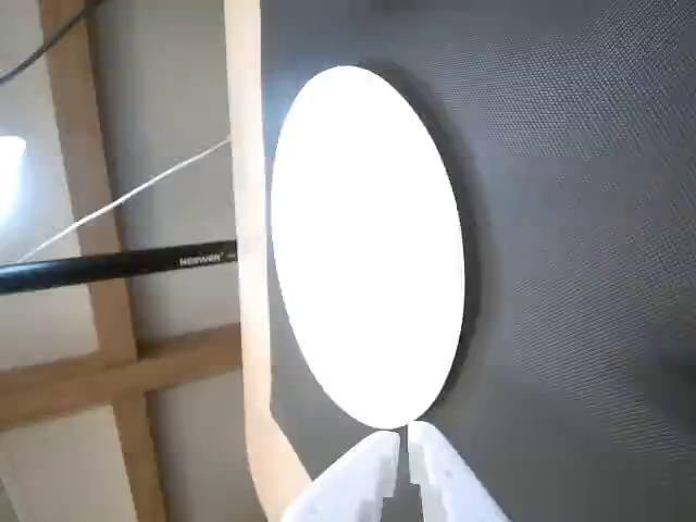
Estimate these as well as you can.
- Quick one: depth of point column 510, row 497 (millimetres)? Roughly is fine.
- Approximately 145 millimetres.
